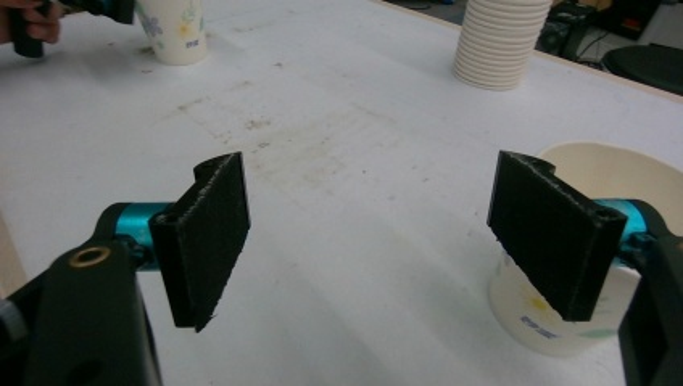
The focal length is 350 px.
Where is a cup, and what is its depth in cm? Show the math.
Location: (171, 18)
Opposite edges: (145, 32), (203, 32)
Size in the image = 203 - 145 = 58 px
True size ≈ 5.7 cm
Distance from the camera = focal length * true size / size in the image = 350 * 5.7 / 58 = 34.4 cm
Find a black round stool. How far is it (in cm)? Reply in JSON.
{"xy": [648, 65], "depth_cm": 90.4}
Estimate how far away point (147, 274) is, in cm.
19.1
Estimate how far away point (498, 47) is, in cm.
32.2
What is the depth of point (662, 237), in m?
0.072
